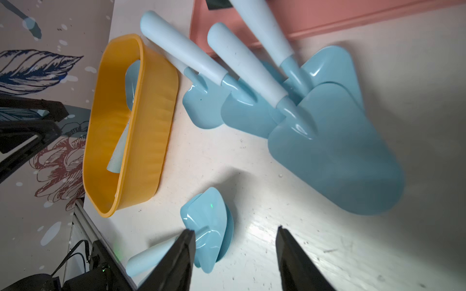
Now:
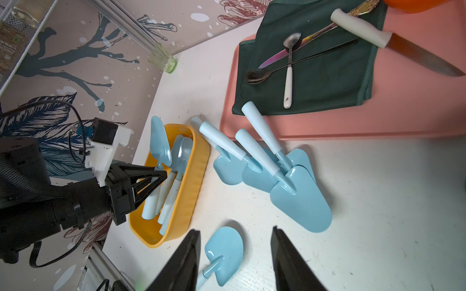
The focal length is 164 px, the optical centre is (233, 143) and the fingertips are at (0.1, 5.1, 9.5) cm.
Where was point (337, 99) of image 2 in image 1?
out of view
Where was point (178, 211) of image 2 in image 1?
[130, 169]
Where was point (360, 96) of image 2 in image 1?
out of view
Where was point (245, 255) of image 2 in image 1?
[238, 229]
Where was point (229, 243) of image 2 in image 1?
[212, 211]
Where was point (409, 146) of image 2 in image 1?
out of view
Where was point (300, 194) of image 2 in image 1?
[327, 136]
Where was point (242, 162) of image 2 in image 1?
[223, 89]
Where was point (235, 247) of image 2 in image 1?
[220, 218]
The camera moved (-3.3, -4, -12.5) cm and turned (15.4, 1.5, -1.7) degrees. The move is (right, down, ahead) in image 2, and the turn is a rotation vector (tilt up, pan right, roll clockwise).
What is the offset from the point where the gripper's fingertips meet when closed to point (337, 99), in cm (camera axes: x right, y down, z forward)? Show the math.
Same point in image 1: out of view, so can't triangulate
Depth by eye ≈ 26.3 cm
Right of the camera ≈ 16.8 cm
Down from the camera ≈ -6.7 cm
From the fingertips = (right, down, depth) - fingertips = (16.8, -6.7, 26.3) - (0.1, 5.1, 9.5) = (16.7, -11.8, 16.8) cm
Between the fingers? no
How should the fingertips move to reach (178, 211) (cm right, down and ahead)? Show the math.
Same point in image 1: (130, 169)
Lens distortion: small
With the camera's turn undone = (130, 169) rotated by (-15.4, -1.5, 1.7) degrees = (114, 215)
Shift in x = 114 - 178 = -64 px
Pixels from centre = 114 - 233 = -119 px
Depth = (focal length · move right - pixels from centre · move ahead) / shift = (164 · (-3.3) - (-119) · (-12.5)) / (-64) = (-541.2 - 1487.5) / (-64) = -2028.7 / (-64) = 31.7 cm
Right of the camera ≈ -10.8 cm
Down from the camera ≈ 12.2 cm
From the fingertips = (right, down, depth) - fingertips = (-10.8, 12.2, 31.7) - (0.1, 5.1, 9.5) = (-10.9, 7.1, 22.2) cm
Between the fingers? no
